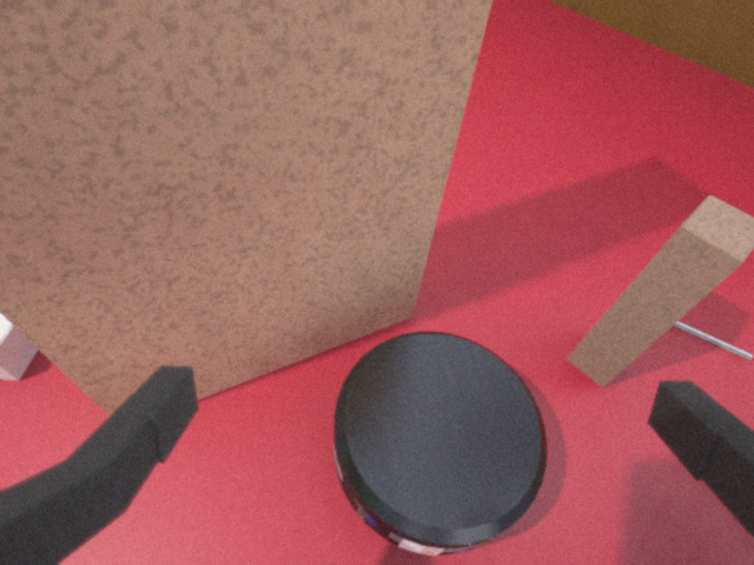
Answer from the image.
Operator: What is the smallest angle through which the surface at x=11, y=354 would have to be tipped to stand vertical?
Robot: around 0 deg
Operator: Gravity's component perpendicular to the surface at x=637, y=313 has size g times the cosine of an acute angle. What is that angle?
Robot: around 90 deg
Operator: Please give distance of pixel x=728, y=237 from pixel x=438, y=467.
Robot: around 0.131 m
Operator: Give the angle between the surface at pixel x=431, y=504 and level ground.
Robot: around 0 deg
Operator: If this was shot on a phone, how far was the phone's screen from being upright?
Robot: around 51 deg
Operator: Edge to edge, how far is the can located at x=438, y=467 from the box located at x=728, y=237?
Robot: around 0.049 m
